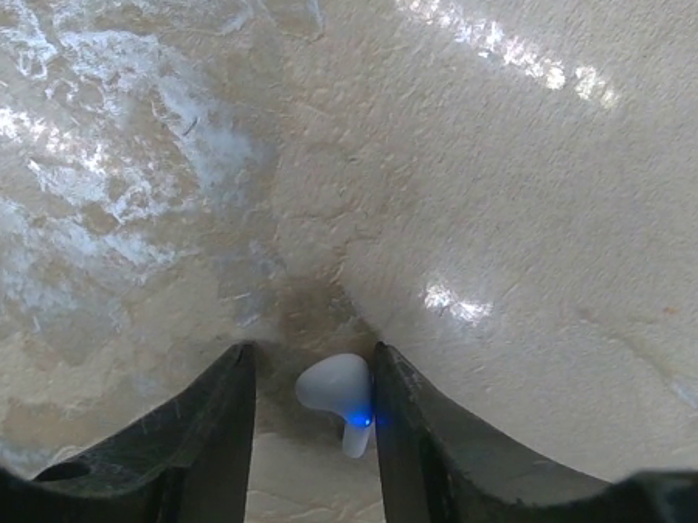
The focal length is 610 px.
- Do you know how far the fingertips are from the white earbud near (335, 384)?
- About 9mm
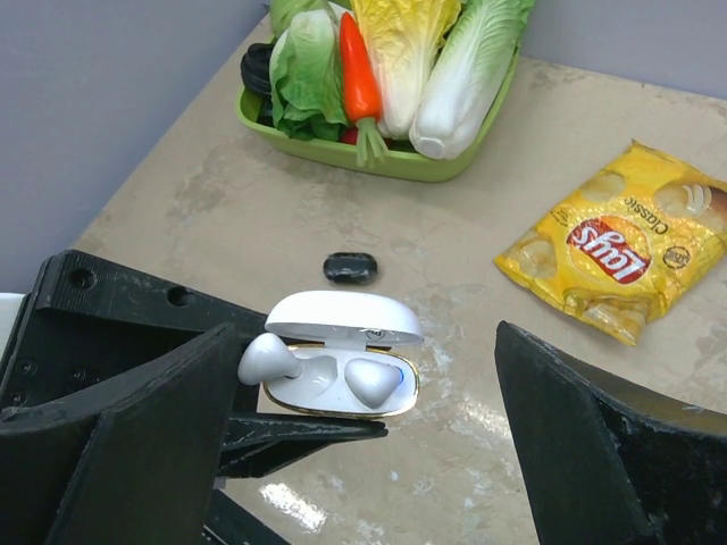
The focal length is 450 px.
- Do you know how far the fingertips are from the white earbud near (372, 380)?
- About 16mm
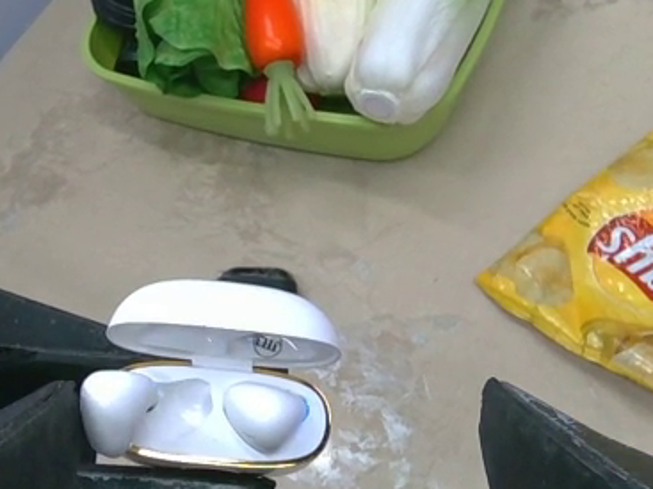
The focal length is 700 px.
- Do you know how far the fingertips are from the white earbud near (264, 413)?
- About 9mm
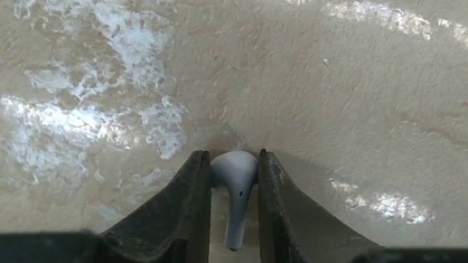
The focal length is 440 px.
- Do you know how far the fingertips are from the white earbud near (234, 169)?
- About 4mm
